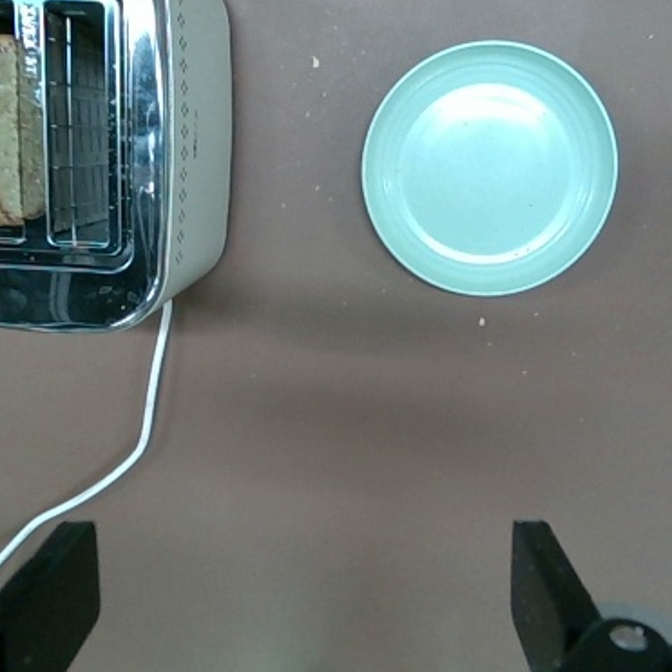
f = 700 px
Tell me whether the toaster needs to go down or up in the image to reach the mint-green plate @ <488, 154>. down
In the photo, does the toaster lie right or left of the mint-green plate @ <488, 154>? left
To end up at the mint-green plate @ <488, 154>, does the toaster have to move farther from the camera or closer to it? farther
